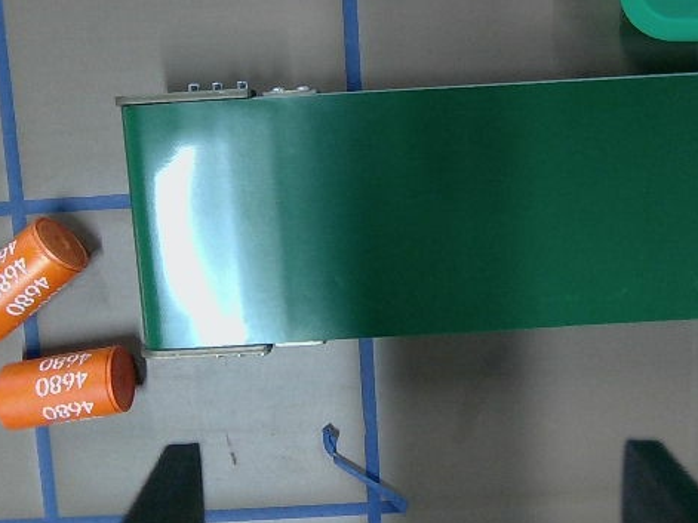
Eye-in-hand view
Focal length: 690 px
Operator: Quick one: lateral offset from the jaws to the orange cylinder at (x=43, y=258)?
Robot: Left: 217 millimetres.
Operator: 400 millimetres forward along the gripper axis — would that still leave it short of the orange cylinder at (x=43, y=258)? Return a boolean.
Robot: False
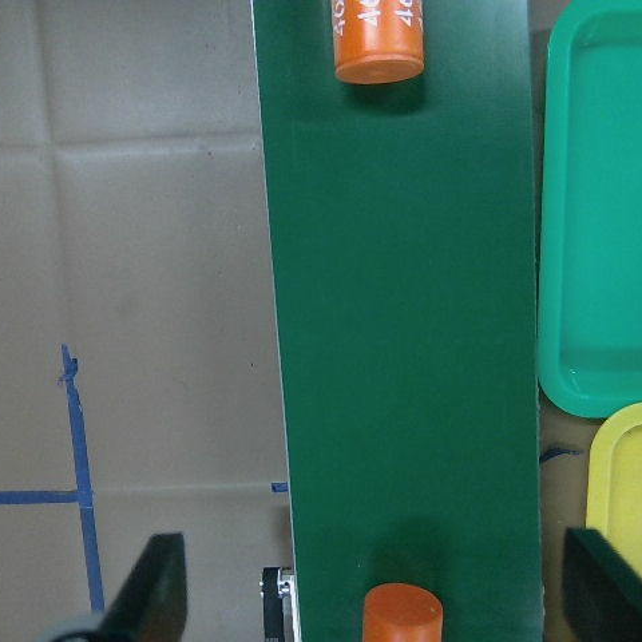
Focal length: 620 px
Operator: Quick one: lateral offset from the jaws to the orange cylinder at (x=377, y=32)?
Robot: Right: 13 millimetres.
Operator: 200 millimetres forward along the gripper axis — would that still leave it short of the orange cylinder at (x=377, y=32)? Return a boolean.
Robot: False
